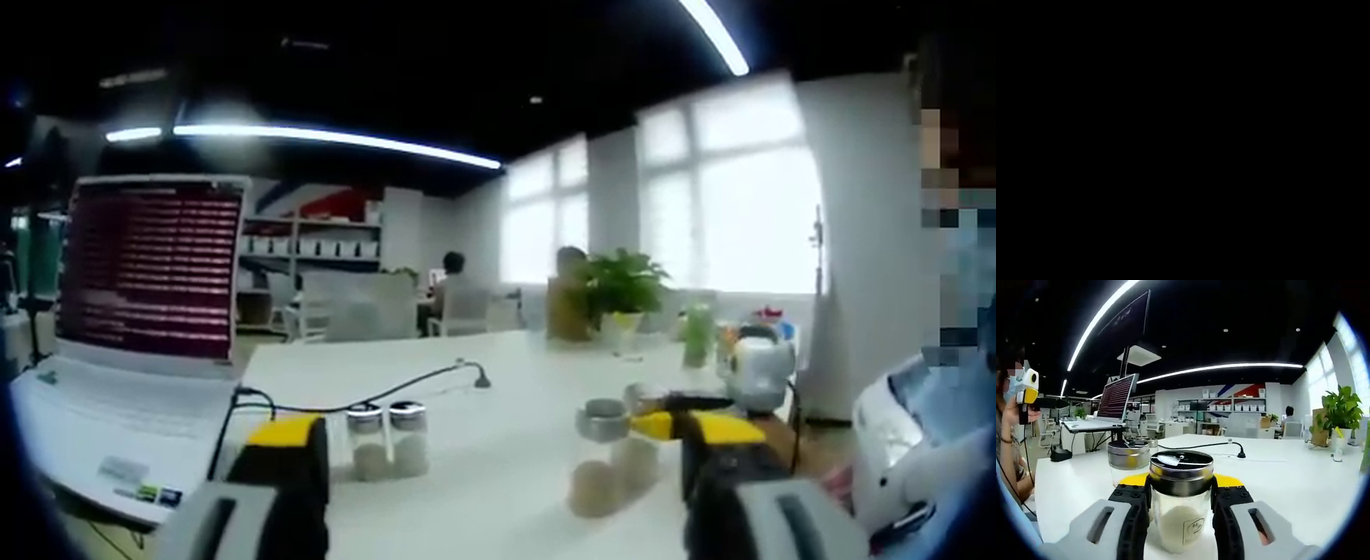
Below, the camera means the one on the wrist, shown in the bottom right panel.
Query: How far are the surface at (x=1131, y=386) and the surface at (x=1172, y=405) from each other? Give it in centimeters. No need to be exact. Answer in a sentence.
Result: The distance of the surface at (x=1131, y=386) from the surface at (x=1172, y=405) is about 493 centimeters.
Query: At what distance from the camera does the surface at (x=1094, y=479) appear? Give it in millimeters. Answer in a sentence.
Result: The surface at (x=1094, y=479) appears at a camera distance of 221 millimeters.
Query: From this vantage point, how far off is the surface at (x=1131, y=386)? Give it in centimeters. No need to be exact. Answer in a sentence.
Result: Measured from the camera, the surface at (x=1131, y=386) is 53 centimeters away.
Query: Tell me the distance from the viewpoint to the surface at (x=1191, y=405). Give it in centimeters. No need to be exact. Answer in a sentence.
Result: The estimated depth of the surface at (x=1191, y=405) from the camera is 414 centimeters.
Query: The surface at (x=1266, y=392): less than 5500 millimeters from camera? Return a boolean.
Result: true
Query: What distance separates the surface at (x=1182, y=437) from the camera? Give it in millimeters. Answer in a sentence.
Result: The camera sees the surface at (x=1182, y=437) at a depth of 1006 millimeters.
